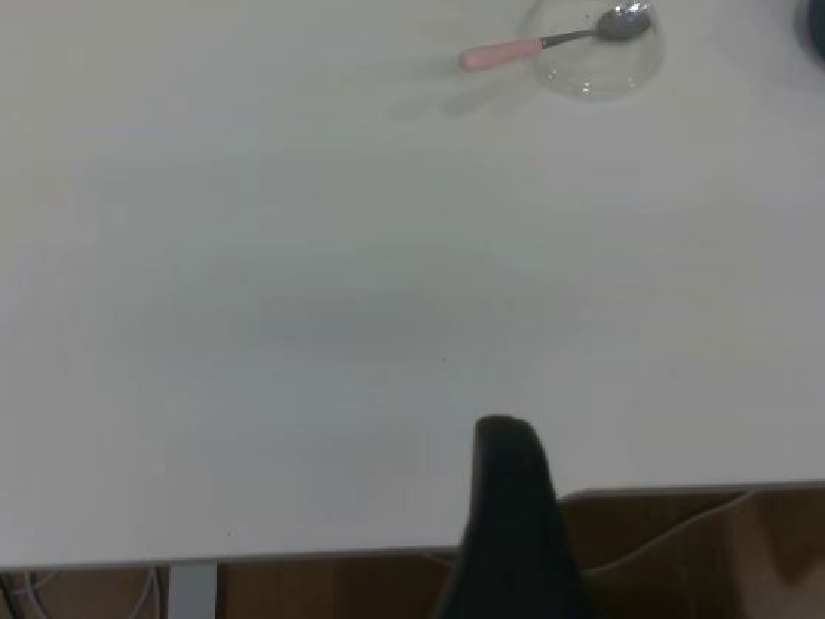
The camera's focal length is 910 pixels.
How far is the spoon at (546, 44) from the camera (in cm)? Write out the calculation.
Real size ≈ 12.7 cm
Opposite edges: (462, 69), (649, 15)
Apparent size = √((649 − 462)² + (69 − 15)²) = 195 px
Distance from the camera = focal length × real size / apparent size = 910 × 12.7 / 195 = 59.3 cm
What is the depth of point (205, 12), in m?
0.59
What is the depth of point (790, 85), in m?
0.57
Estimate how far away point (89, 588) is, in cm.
134.3
